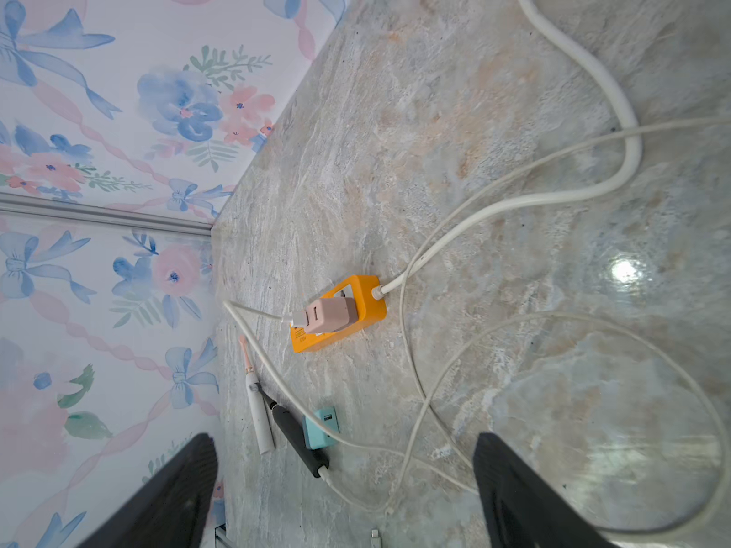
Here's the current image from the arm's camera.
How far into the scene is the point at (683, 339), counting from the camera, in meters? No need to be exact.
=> 0.18 m
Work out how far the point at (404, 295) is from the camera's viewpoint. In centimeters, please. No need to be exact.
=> 32 cm
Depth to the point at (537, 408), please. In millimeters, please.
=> 226 mm
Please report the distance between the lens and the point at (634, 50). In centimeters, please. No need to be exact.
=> 20 cm
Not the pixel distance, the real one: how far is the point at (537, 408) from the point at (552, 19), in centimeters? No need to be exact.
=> 26 cm
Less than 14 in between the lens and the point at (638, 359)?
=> yes
